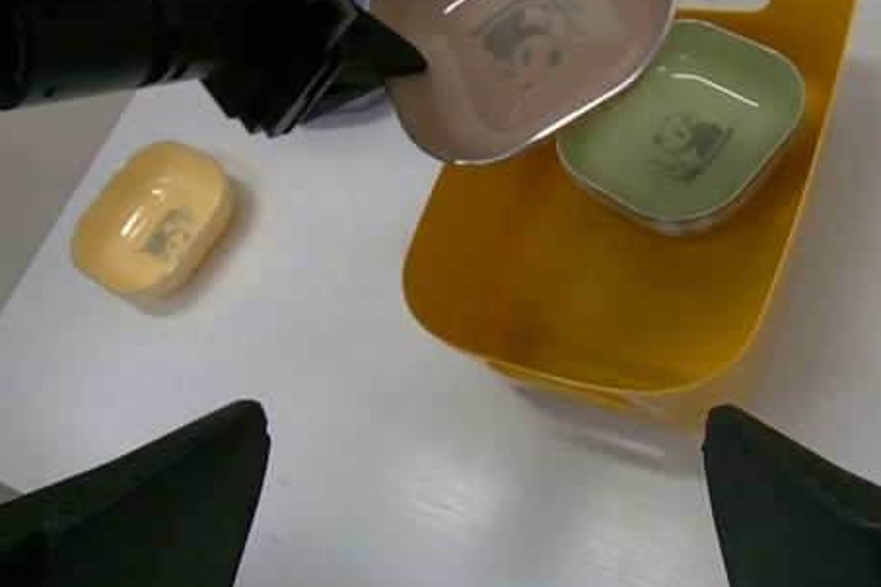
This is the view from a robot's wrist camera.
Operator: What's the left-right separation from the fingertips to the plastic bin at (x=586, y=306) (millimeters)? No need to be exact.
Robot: Right 56 millimeters.
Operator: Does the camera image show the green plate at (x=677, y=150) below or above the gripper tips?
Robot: Above.
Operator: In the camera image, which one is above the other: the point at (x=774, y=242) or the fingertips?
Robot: The point at (x=774, y=242).
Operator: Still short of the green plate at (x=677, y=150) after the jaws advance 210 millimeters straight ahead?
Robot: Yes.
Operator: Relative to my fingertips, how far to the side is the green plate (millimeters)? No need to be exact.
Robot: Right 119 millimeters.
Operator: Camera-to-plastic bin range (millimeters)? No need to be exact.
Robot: 526 millimeters.
